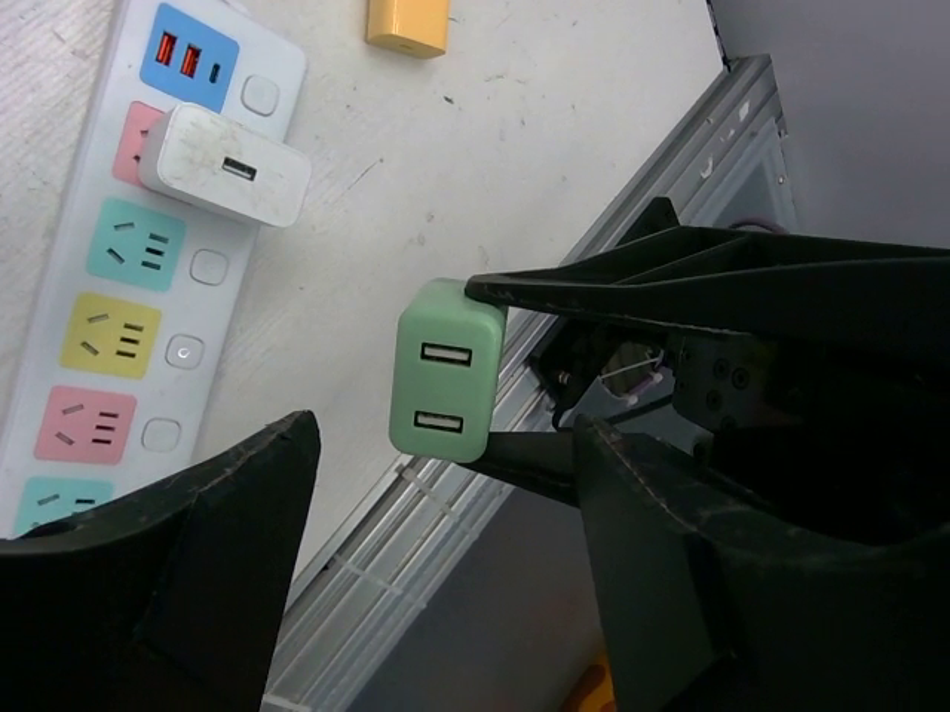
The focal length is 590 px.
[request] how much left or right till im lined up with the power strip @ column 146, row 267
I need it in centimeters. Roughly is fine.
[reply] left: 14 centimeters
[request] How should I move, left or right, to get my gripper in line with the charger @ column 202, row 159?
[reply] left
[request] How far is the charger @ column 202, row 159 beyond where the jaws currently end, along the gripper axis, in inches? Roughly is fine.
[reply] 4 inches
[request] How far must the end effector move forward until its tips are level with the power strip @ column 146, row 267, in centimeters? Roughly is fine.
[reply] 11 centimeters
